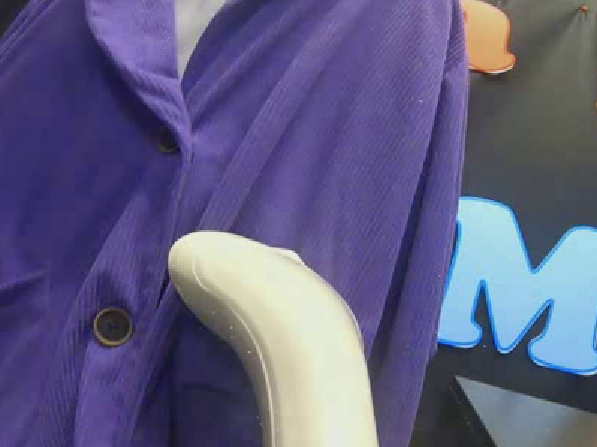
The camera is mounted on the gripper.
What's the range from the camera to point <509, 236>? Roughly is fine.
32 inches.

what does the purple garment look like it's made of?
ribbed fabric, like corduroy

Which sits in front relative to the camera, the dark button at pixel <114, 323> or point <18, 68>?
The dark button at pixel <114, 323>.

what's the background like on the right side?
dark, with a big light blue letter

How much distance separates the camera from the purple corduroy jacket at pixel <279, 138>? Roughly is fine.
11 inches.

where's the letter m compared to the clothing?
the letter m is to the right of the purple garment.

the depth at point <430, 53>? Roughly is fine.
12 inches.

